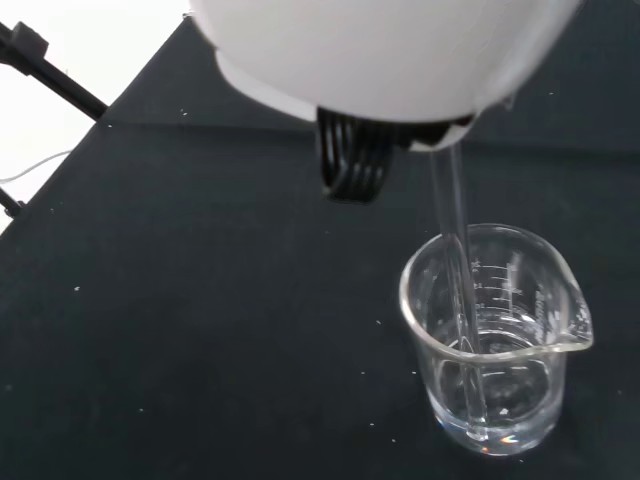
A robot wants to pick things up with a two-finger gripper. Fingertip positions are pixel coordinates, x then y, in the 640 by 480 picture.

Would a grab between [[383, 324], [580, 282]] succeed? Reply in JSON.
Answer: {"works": true}

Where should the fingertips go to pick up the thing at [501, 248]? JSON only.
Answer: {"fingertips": [[387, 326], [606, 321]]}

